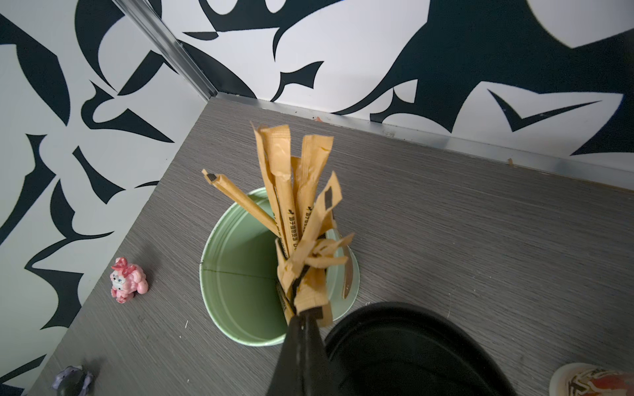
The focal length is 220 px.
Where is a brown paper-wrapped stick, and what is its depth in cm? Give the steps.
Pixel: (315, 143)
Opposite edges: (301, 231), (318, 135)
Span in pixels = sqrt((318 - 301)**2 + (231 - 135)**2) = 97 px
Physical span ~ 5.5 cm
Depth = focal length * physical span / span in pixels = 220 * 5.5 / 97 = 12.5 cm
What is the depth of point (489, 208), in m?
0.264
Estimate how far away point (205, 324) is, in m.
0.325
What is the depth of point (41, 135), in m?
0.364
